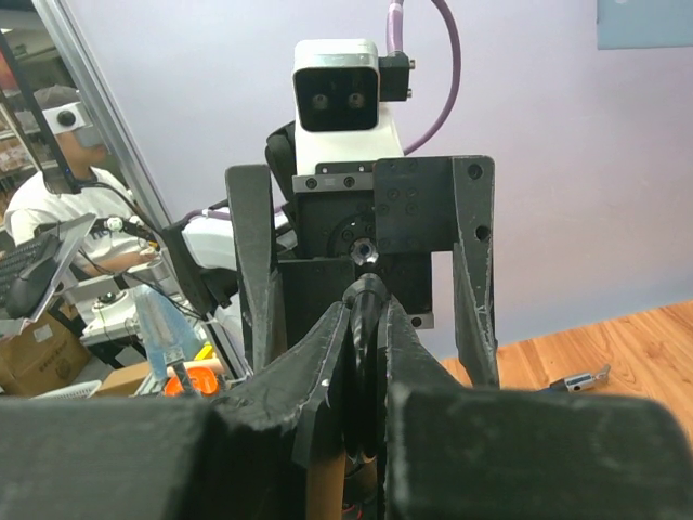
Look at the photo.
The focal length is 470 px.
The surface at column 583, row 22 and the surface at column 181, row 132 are 0.64 m apart.
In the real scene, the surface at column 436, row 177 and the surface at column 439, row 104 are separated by 0.53 m, point to point.
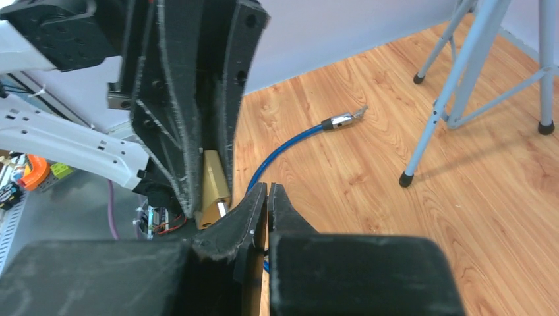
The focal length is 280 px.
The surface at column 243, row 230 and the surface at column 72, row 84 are 0.75 m apart.
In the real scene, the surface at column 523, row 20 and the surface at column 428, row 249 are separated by 0.80 m, point to point.
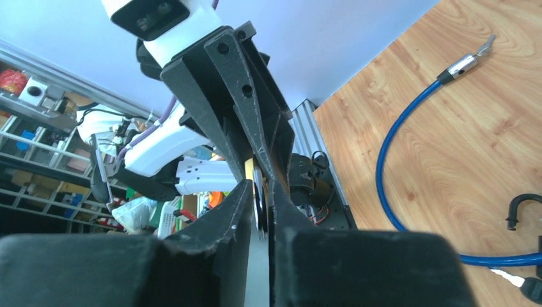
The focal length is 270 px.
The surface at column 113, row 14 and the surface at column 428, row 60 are 0.57 m apart.
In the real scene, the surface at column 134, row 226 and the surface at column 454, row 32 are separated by 2.98 m, point to point.
